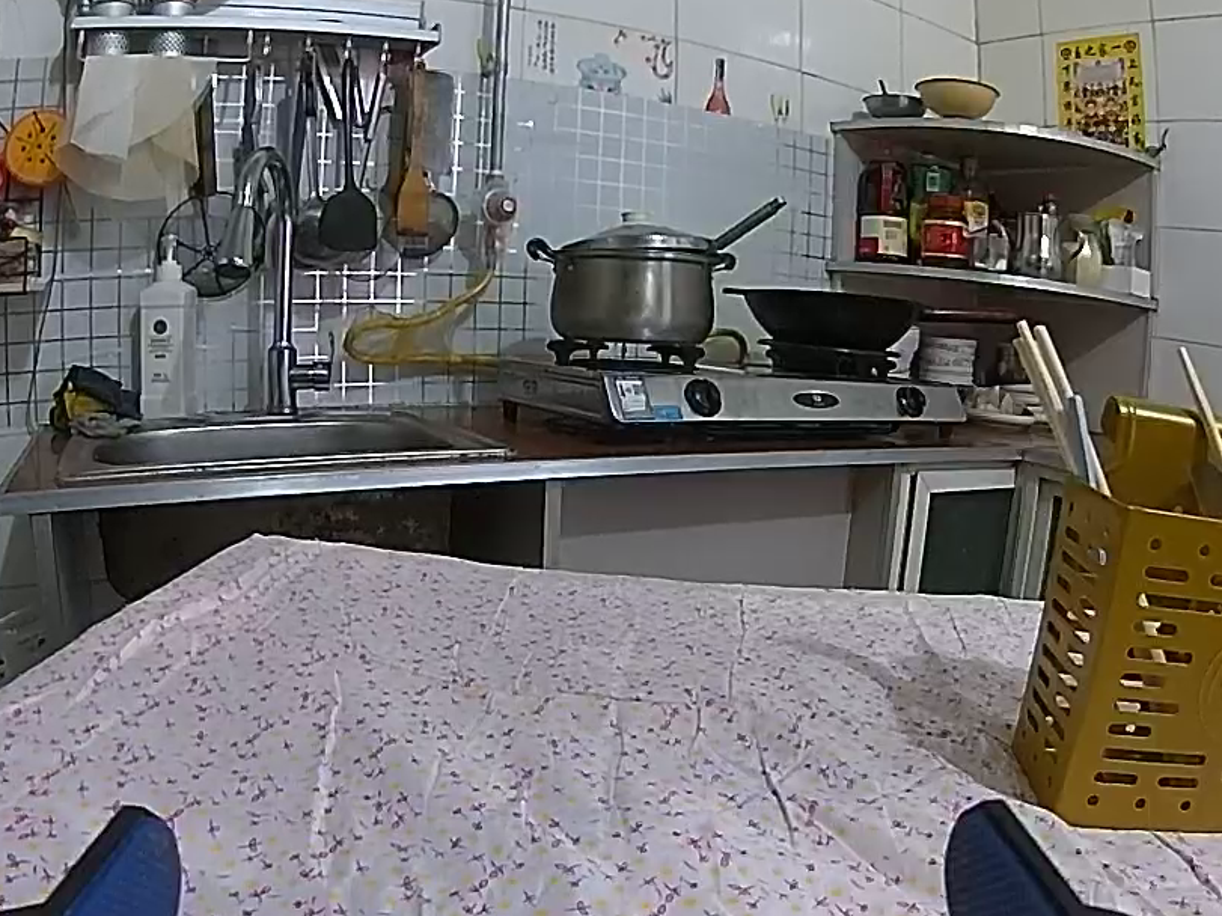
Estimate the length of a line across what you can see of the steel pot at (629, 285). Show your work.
Real size ≈ 17.4 cm
Opposite edges: (655, 225), (667, 343)
Apparent size = √((667 - 655)² + (343 - 225)²) = 119 px
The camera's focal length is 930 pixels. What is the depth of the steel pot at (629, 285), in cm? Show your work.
Distance from the camera = focal length × real size / apparent size = 930 × 17.4 / 119 = 136.0 cm
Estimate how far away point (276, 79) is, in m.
1.289
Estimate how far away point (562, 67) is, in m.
1.547
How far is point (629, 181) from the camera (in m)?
1.666
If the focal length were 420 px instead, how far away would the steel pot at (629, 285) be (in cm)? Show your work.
Distance from the camera = focal length × real size / apparent size = 420 × 17.4 / 119 = 61.4 cm
